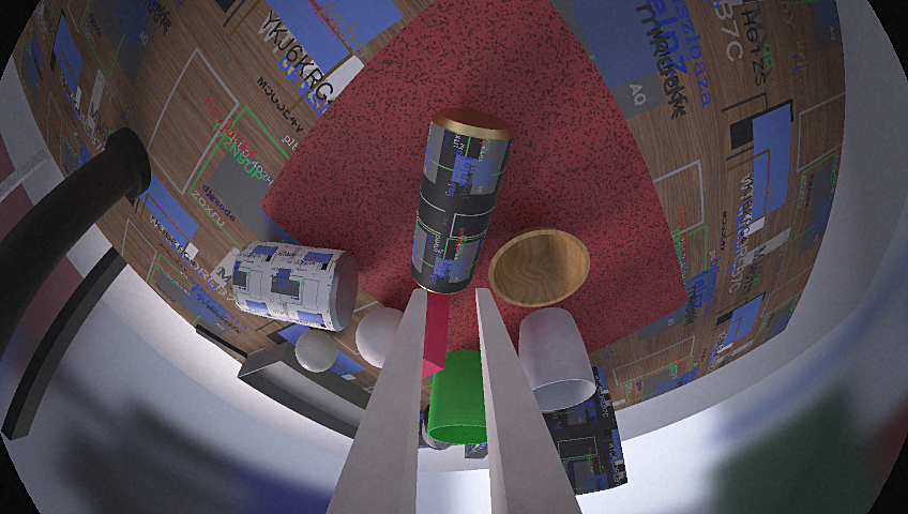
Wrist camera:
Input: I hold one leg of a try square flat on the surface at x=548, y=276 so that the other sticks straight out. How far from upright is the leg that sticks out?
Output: 57°
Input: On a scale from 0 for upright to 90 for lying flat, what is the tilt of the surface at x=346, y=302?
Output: 0°
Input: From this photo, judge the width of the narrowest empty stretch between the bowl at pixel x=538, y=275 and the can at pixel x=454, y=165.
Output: 11 millimetres
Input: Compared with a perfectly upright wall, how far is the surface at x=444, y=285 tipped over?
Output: 84°
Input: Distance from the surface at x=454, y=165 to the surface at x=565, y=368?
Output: 206 millimetres
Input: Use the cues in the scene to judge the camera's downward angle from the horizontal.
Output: 50°
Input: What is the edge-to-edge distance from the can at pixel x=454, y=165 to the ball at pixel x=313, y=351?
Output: 183 millimetres
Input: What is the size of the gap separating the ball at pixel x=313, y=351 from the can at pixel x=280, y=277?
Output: 73 millimetres
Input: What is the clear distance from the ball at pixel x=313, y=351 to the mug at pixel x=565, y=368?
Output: 227 millimetres
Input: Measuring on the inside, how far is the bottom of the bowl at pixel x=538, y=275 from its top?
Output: 38 millimetres
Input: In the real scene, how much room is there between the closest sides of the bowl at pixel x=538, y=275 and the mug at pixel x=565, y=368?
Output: 50 millimetres
